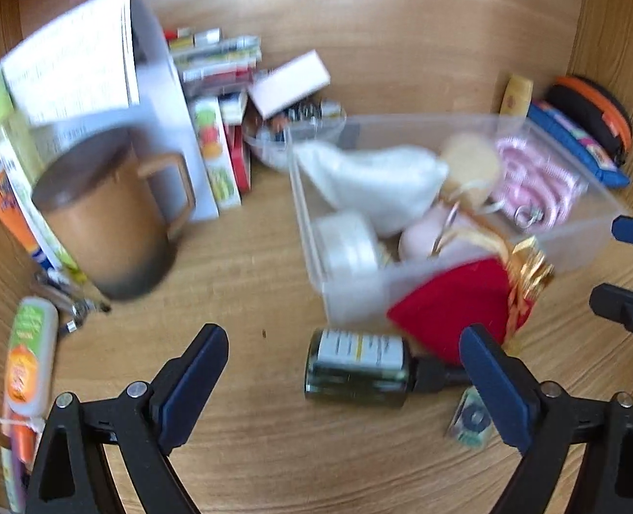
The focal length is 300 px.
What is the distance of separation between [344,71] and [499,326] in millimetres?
308

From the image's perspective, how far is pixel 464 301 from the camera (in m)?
0.143

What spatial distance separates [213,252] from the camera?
24.3 centimetres

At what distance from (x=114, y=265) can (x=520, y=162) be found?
0.369m

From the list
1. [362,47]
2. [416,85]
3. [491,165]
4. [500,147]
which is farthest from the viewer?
[416,85]

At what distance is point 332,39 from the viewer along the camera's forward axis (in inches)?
10.51

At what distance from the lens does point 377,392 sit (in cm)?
13.5

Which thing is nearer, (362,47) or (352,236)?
(352,236)

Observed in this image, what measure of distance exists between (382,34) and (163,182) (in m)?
0.283

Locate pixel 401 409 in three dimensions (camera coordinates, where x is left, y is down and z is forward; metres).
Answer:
(-0.049, 0.091, 0.156)

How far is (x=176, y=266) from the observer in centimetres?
23.6

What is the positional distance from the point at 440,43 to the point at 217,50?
26.8 cm

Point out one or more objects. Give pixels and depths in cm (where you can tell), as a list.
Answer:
- dark green bottle (359, 367): 13.8 cm
- brown mug (106, 226): 16.1 cm
- round white case (347, 243): 15.5 cm
- small packet (470, 421): 13.4 cm
- white cloth (373, 172): 16.7 cm
- clear plastic bin (583, 241)

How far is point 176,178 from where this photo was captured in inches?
8.49

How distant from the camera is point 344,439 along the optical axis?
0.484 feet

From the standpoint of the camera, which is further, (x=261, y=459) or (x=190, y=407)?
(x=261, y=459)

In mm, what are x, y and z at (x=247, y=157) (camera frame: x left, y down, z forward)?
(68, -95, 273)

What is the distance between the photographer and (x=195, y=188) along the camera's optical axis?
0.245 meters
